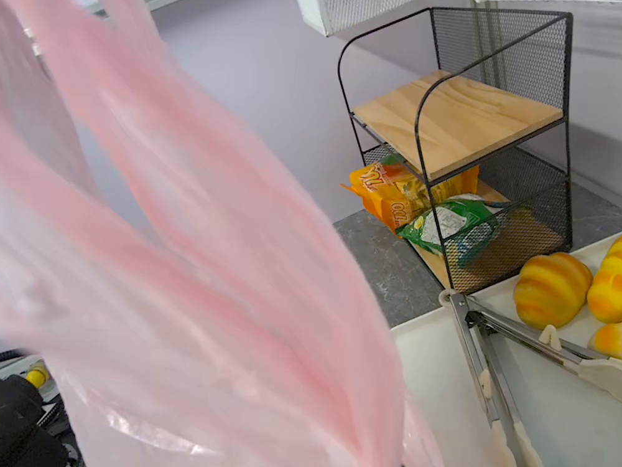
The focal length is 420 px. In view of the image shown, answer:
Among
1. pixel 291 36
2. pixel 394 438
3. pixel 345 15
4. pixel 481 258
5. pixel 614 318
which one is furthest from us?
pixel 291 36

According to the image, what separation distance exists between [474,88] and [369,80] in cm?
21.2

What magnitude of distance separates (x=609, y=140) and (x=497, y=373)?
0.369m

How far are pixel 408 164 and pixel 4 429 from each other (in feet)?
1.584

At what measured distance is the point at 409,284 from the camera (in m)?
0.543

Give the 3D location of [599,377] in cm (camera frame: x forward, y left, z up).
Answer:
(32.0, -24.6, -11.5)

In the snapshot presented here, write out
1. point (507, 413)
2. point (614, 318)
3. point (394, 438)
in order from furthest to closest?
point (614, 318) → point (507, 413) → point (394, 438)

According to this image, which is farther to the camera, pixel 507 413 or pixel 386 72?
pixel 386 72

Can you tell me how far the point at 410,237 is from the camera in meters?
0.551

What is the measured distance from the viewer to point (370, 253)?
63.2cm

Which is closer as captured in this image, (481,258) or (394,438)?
(394,438)

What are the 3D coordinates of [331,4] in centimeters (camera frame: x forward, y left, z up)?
(50.1, -2.9, 25.0)

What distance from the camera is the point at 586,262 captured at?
16.80 inches

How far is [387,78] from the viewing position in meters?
0.697

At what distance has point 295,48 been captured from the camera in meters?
0.658

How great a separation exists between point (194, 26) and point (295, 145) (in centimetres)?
21.1

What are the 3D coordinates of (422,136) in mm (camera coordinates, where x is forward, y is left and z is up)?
(468, -129, 104)

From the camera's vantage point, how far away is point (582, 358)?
0.334m

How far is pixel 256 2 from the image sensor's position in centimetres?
62.9

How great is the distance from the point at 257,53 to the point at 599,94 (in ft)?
1.593

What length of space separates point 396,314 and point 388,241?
0.153 meters

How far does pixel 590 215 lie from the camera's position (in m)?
0.504
